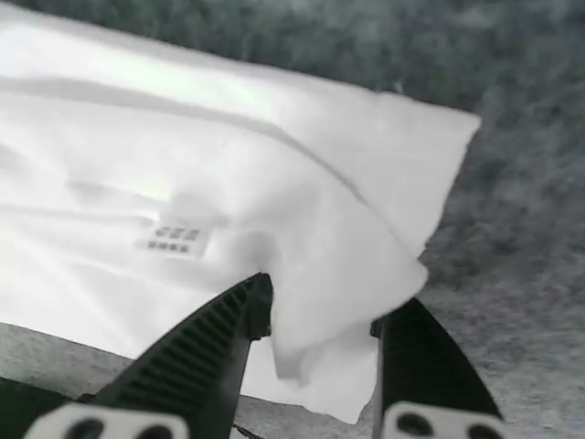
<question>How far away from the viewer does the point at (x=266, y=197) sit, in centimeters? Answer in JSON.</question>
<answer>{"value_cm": 10.7}</answer>
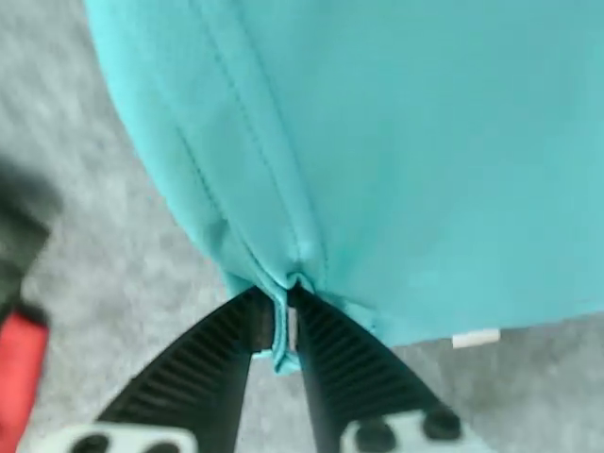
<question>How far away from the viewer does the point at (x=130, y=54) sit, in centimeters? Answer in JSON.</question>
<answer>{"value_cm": 8.9}</answer>
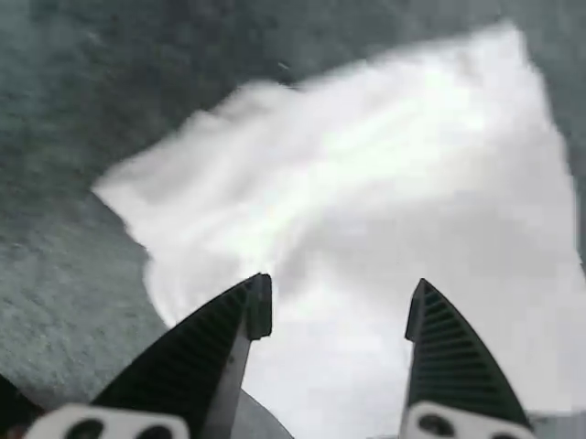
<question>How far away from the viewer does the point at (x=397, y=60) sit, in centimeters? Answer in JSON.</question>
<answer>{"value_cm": 14.3}</answer>
